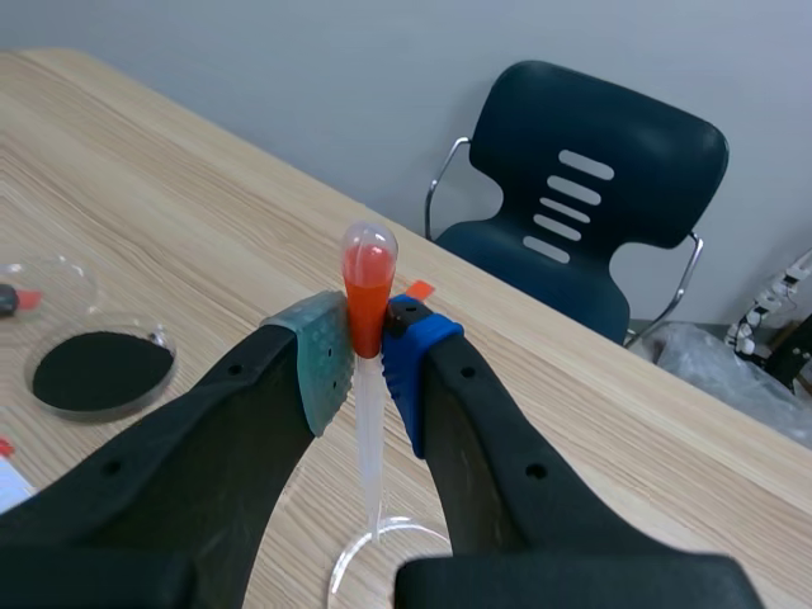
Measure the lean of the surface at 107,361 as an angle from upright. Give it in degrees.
87°
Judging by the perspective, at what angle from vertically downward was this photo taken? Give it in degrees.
48°
